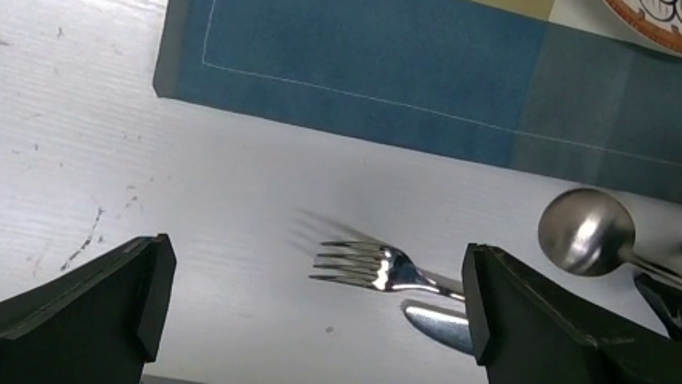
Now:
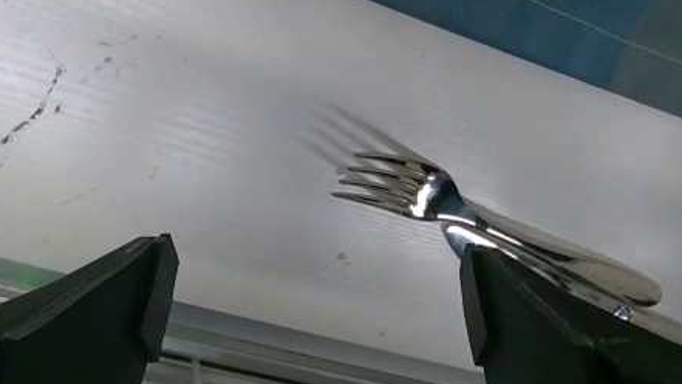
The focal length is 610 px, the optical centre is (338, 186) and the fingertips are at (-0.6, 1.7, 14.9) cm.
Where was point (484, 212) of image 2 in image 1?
[437, 278]
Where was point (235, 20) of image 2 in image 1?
[222, 158]
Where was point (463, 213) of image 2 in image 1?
[419, 281]
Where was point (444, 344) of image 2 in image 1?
out of view
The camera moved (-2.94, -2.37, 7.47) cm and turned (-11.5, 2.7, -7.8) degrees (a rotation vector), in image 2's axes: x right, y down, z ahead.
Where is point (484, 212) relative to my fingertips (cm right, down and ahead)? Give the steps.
Same point in image 1: (437, 278)
Lens distortion: small
With the camera's turn undone = (437, 278) rotated by (11.5, -2.7, 7.8) degrees = (402, 165)
Shift in x = 402 - 484 = -82 px
Pixels from centre = 402 - 338 = 64 px
Depth = (focal length × move right - pixels from centre × move ahead) / shift = (610 × (-2.94) - 64 × 7.47) / (-82) = (-1793.4 - 478.08) / (-82) = -2271.48 / (-82) = 27.7 cm
Right of the camera = (x - centre x) × depth / focal length = (484 - 338) × 27.7 / 610 = 6.6 cm
Down from the camera = (y - centre y) × depth / focal length = (212 - 186) × 27.7 / 610 = 1.2 cm
From the fingertips = (right, down, depth) - fingertips = (6.6, 1.2, 27.7) - (-0.6, 1.7, 14.9) = (7.2, -0.5, 12.8) cm
If I closed now, would that point be between the fingertips? no
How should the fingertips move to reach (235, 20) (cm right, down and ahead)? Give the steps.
Same point in image 1: (222, 158)
Lens distortion: small
With the camera's turn undone = (222, 158) rotated by (11.5, -2.7, 7.8) degrees = (201, 13)
Shift in x = 201 - 235 = -34 px
Pixels from centre = 201 - 338 = -137 px
Depth = (focal length × move right - pixels from centre × move ahead) / shift = (610 × (-2.94) - (-137) × 7.47) / (-34) = (-1793.4 - (-1023.39)) / (-34) = -770.01 / (-34) = 22.6 cm
Right of the camera = (x - centre x) × depth / focal length = (235 - 338) × 22.6 / 610 = -3.8 cm
Down from the camera = (y - centre y) × depth / focal length = (20 - 186) × 22.6 / 610 = -6.2 cm
From the fingertips = (right, down, depth) - fingertips = (-3.8, -6.2, 22.6) - (-0.6, 1.7, 14.9) = (-3.2, -7.9, 7.7) cm
If I closed now, would that point be between the fingertips? no
